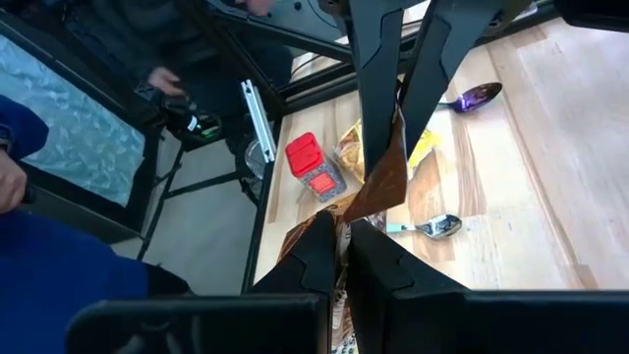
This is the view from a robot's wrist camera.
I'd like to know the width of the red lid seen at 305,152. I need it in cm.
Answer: 4.6 cm
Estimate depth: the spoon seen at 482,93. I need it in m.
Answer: 0.414 m
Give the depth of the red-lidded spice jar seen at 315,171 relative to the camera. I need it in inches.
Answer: 16.6 in
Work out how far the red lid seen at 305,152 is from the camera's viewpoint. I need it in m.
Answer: 0.430 m
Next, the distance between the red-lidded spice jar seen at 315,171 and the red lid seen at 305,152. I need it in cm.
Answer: 3.0 cm
